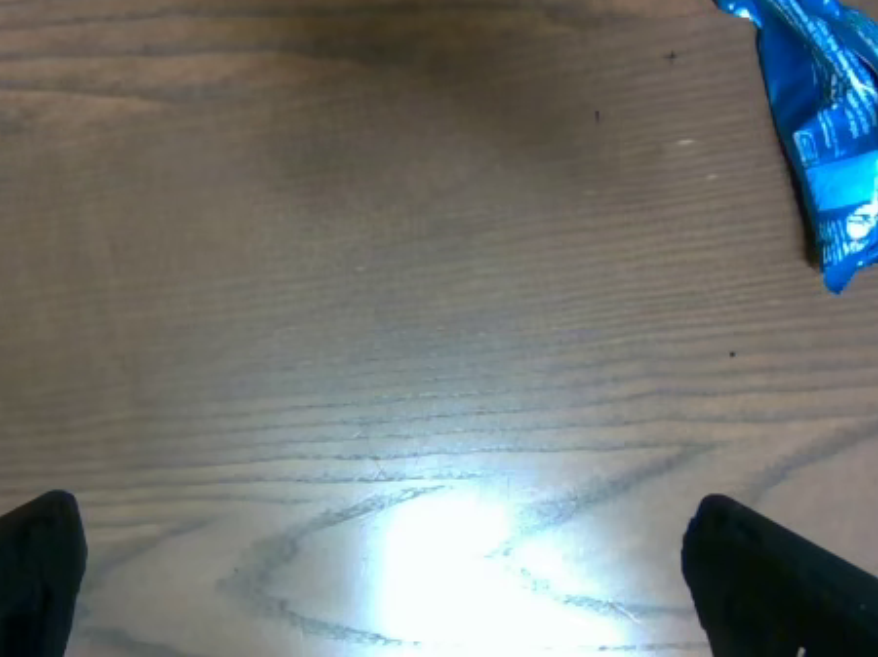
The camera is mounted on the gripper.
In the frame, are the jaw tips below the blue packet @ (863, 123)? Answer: Yes.
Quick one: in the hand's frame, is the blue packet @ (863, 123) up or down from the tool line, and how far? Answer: The gripper should go 0.029 m up.
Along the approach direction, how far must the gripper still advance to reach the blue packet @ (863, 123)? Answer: Estimated 0.182 m.
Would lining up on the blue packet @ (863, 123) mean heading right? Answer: Yes.
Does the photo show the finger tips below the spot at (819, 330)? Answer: Yes.
